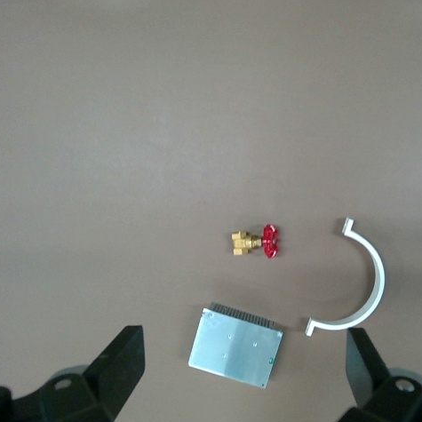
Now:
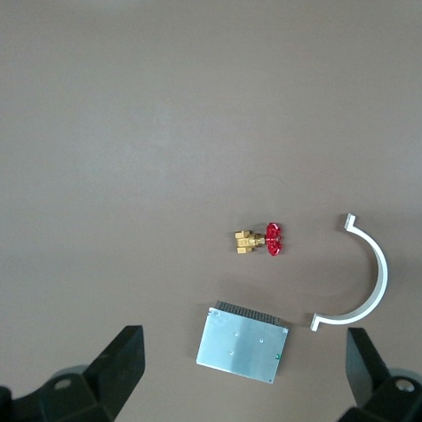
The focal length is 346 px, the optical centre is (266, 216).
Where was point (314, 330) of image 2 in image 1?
[308, 334]
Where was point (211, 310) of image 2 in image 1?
[204, 311]
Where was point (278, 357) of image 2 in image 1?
[271, 361]
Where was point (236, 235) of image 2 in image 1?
[233, 236]
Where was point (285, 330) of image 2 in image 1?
[279, 334]
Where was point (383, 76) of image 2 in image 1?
[384, 81]
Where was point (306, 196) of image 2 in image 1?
[305, 199]
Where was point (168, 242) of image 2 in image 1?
[164, 241]
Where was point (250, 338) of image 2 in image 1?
[244, 341]
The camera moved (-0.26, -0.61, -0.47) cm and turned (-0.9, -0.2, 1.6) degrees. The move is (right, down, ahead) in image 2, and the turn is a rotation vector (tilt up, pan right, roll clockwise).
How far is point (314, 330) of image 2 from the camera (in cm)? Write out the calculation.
In image 1: (308, 334)
Lens distortion: small
With the camera's turn undone = (308, 334) rotated by (0.9, 0.2, -1.6) degrees = (312, 327)
Shift in y = 327 - 330 = -3 px, too small to triangulate
Depth ≈ 55.6 cm
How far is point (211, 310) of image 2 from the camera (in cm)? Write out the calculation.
In image 1: (204, 311)
Lens distortion: small
With the camera's turn undone = (204, 311) rotated by (0.9, 0.2, -1.6) degrees = (208, 307)
Shift in x = 208 - 211 = -3 px, too small to triangulate
Depth ≈ 54.6 cm
